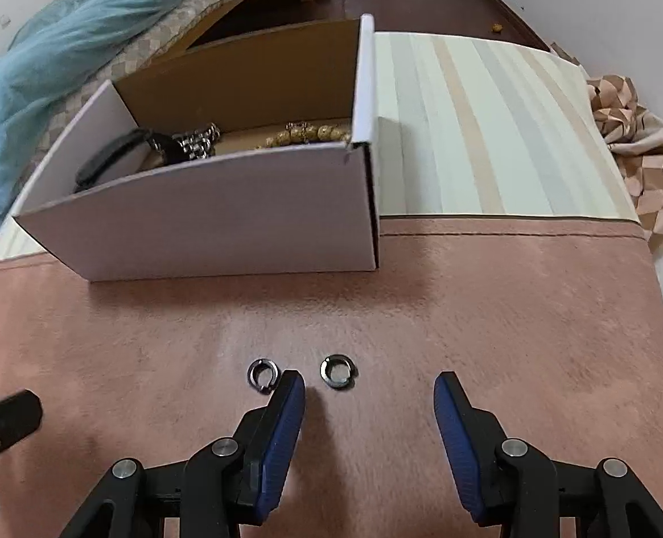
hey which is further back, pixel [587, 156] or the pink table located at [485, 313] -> pixel [587, 156]
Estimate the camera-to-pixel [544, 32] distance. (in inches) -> 37.9
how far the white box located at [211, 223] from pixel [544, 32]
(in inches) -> 60.1
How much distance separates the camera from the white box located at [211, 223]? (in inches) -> 5.0
